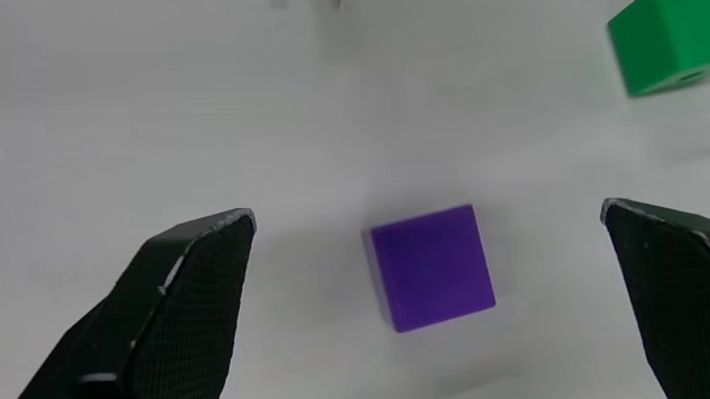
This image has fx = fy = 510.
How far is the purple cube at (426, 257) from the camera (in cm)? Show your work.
True size ≈ 2.8 cm
Endpoints: (417, 217), (442, 319)
Size in pixels = √((442 - 417)² + (319 - 217)²) = 105 px
Depth = focal length · true size / size in pixels = 510 · 2.8 / 105 = 13.6 cm
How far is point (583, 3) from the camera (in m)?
0.178
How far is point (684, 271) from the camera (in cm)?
7.6
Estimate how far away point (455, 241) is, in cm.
13.7
